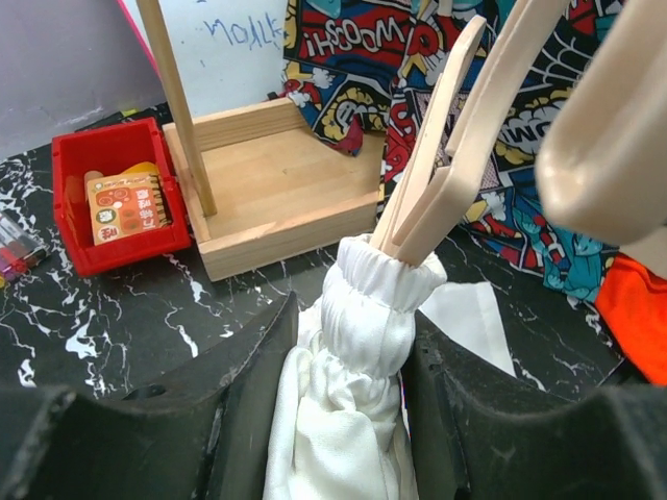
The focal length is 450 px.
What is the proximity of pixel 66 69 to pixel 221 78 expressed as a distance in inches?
8.50

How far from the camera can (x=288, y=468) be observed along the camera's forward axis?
0.317ft

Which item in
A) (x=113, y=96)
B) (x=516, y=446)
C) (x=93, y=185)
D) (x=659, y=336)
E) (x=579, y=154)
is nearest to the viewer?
(x=516, y=446)

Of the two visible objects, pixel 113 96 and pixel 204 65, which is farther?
pixel 113 96

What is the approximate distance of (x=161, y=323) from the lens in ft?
1.589

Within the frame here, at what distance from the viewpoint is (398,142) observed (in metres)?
0.553

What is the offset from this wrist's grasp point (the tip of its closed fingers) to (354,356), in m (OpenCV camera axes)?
(0.000, 0.005, -0.046)

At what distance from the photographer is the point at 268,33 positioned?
2.220 ft

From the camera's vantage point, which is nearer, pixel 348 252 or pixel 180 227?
pixel 348 252

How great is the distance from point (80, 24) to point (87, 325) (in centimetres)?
41.9

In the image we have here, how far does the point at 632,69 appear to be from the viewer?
0.059 m

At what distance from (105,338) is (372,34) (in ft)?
1.608

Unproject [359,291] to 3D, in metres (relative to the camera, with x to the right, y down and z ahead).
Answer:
(0.006, 0.010, 0.107)

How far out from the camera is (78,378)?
1.464 feet

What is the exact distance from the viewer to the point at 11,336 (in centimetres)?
47.3

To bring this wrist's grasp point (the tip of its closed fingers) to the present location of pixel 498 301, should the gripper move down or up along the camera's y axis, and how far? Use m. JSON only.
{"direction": "down", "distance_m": 0.040}

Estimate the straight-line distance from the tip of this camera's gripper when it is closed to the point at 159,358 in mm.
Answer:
370

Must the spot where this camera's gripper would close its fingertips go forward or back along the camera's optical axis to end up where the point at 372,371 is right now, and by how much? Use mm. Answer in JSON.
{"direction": "back", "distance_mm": 46}

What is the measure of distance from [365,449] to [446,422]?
0.034m

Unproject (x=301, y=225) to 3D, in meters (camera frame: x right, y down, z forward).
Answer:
(-0.035, -0.027, 0.507)

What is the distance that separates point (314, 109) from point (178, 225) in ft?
0.890

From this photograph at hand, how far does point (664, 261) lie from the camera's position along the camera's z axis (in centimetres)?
49.9

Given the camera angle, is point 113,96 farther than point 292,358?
Yes

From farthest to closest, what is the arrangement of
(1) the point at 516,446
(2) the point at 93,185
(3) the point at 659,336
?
1. (2) the point at 93,185
2. (3) the point at 659,336
3. (1) the point at 516,446

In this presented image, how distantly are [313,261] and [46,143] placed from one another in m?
0.462

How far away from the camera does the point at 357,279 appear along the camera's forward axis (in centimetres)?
10.7

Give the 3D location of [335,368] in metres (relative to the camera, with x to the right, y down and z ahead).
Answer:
(0.000, 0.028, 0.105)
